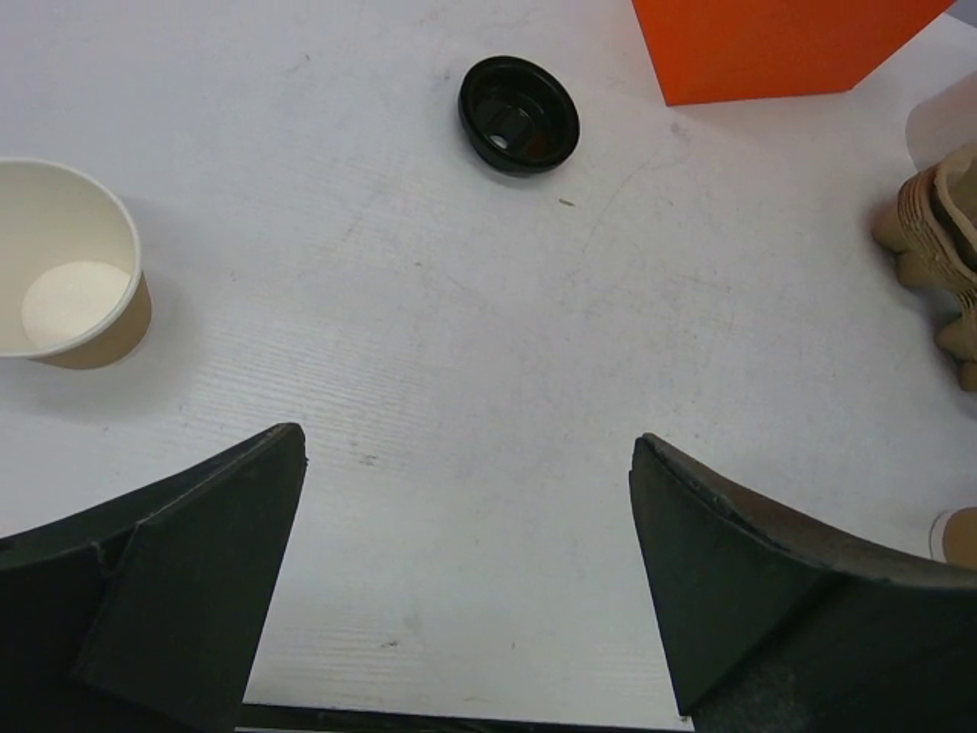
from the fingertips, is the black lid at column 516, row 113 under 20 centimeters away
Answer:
No
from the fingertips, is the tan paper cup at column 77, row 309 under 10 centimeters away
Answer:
No
